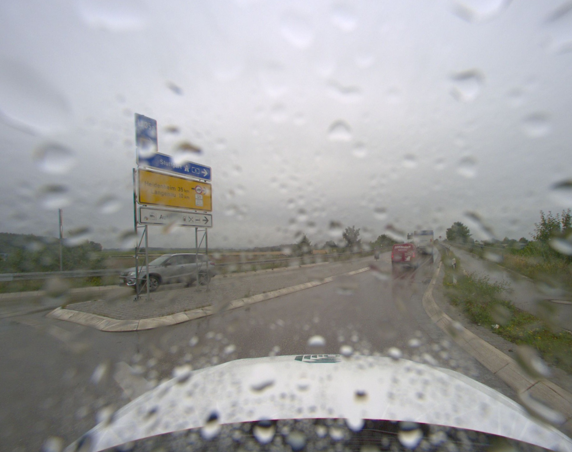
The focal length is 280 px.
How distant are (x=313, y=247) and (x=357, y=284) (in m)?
25.5

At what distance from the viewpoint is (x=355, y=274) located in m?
17.3

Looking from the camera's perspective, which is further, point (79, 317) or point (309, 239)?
point (309, 239)

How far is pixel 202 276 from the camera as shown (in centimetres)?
1418

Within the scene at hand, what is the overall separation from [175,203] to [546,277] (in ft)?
45.0

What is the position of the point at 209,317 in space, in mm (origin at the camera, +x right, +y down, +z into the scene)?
(-1911, 2320, 7172)

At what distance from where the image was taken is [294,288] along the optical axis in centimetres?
1081

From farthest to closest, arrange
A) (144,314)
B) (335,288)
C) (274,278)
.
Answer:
(274,278), (335,288), (144,314)

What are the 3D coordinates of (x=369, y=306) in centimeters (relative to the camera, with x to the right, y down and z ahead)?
(235, 222, 741)

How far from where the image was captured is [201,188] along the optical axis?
32.1ft

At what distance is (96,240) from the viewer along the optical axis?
7967 millimetres

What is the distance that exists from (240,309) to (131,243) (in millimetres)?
3614

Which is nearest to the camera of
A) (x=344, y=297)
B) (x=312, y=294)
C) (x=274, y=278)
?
(x=344, y=297)

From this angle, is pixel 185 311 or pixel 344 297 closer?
pixel 185 311

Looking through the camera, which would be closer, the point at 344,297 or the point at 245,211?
the point at 344,297

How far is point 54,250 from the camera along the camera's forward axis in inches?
701

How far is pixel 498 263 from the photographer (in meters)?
19.5

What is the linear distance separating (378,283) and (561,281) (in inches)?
259

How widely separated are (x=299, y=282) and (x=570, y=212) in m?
18.1

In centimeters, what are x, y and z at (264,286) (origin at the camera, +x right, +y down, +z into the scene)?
(-80, 238, 1100)

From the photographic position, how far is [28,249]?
1823 centimetres

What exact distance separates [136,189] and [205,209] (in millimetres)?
2225

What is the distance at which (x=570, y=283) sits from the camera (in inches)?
318
